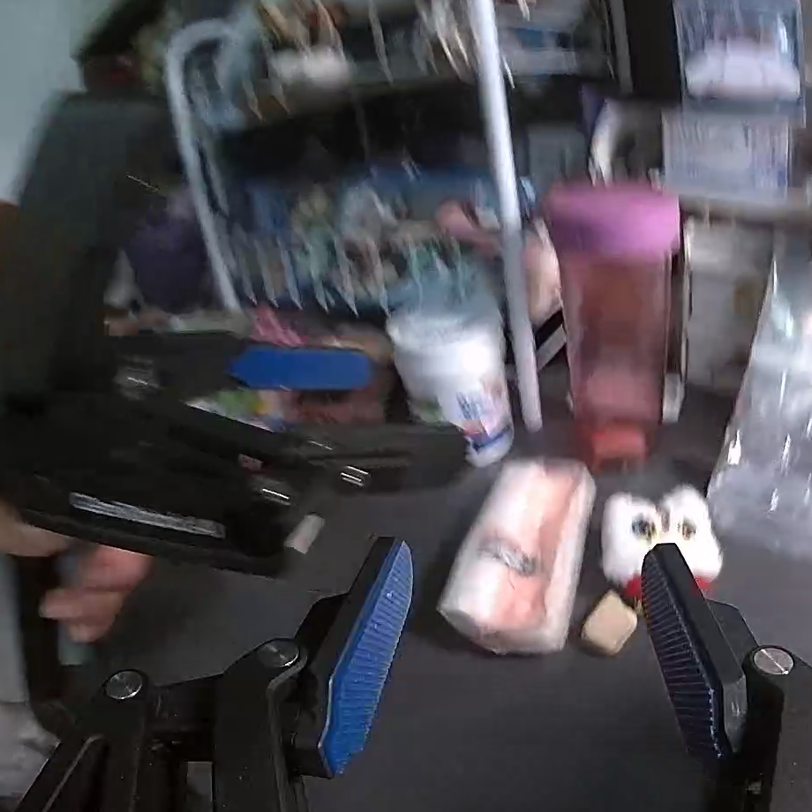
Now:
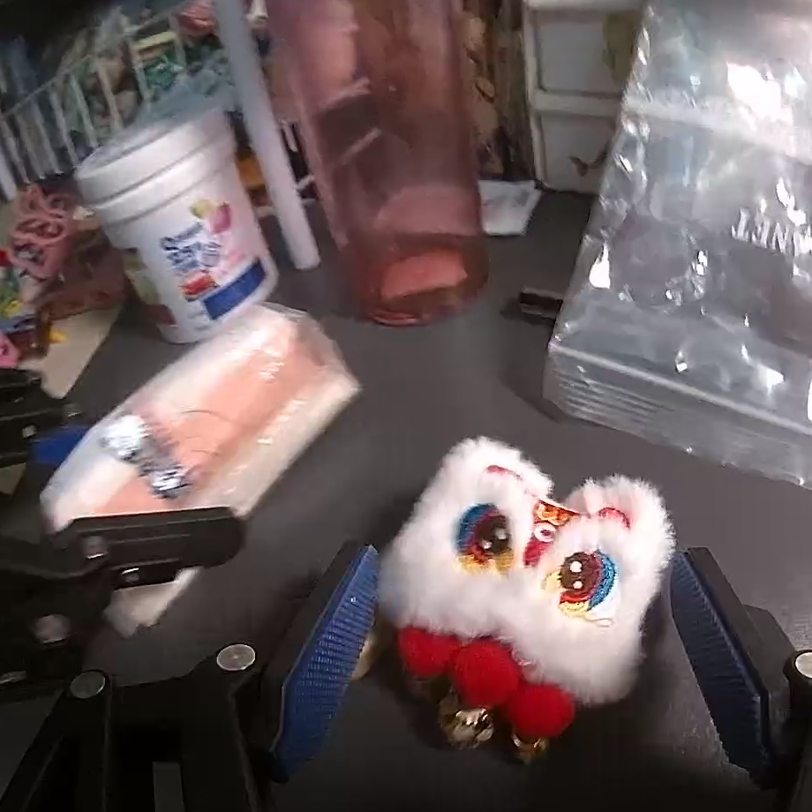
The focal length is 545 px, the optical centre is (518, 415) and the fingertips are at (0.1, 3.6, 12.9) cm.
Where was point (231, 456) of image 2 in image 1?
[551, 553]
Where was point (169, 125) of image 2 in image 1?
[465, 319]
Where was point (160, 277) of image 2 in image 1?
[454, 422]
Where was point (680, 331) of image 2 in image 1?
[773, 485]
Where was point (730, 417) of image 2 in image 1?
[796, 533]
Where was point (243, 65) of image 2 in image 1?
[518, 290]
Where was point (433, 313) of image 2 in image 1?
[628, 466]
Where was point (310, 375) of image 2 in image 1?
[577, 502]
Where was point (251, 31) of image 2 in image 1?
[522, 264]
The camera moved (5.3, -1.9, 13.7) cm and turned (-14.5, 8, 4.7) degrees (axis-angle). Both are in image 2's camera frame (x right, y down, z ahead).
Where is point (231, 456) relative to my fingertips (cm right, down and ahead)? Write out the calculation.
Match in image 1: (551, 553)
Lens distortion: too large to triangulate
Estimated depth ≈ 14.7 cm
Right of the camera ≈ -8.6 cm
Down from the camera ≈ 1.2 cm
Offset = (right, down, depth) − fingertips = (-8.6, 1.2, 14.7) − (0.1, 3.6, 12.9) = (-8.7, -2.4, 1.8) cm
Between the fingers? no
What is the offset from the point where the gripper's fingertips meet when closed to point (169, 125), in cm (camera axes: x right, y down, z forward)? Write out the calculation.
Match in image 1: (465, 319)
Lens distortion: too large to triangulate
Estimated depth ≈ 15.8 cm
Right of the camera ≈ -13.7 cm
Down from the camera ≈ -11.4 cm
Offset = (right, down, depth) − fingertips = (-13.7, -11.4, 15.8) − (0.1, 3.6, 12.9) = (-13.8, -15.0, 2.9) cm
Between the fingers? no
